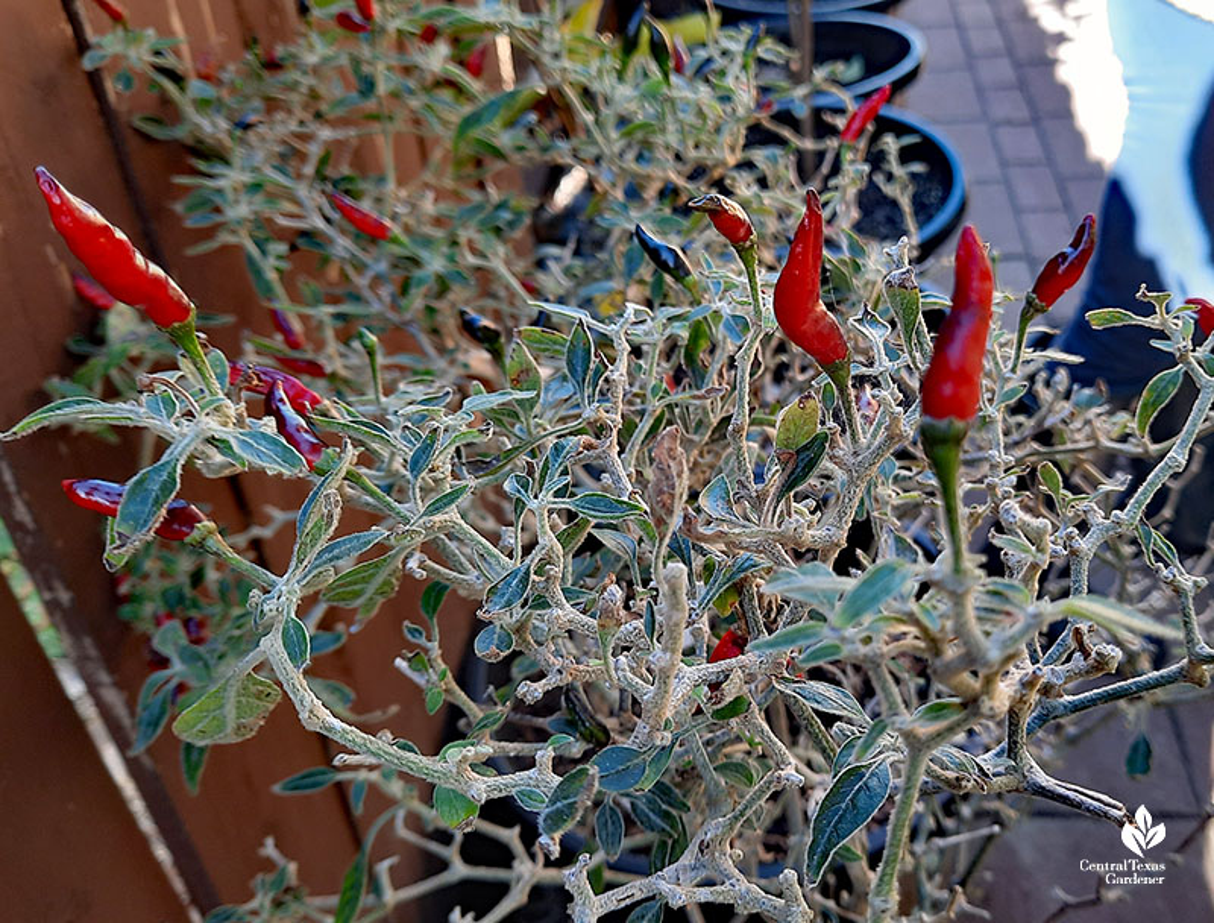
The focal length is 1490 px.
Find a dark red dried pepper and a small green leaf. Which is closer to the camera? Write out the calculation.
Dark red dried pepper: at (114, 257), depth ≈ 23.5 cm
Small green leaf: at (844, 812), depth ≈ 21.0 cm
Compare the depths: 21.0 < 23.5
Closer: small green leaf
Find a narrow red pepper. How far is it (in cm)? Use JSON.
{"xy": [956, 380], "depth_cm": 17.4}
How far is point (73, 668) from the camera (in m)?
0.328
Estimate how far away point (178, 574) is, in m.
0.348
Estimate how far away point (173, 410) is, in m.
0.230
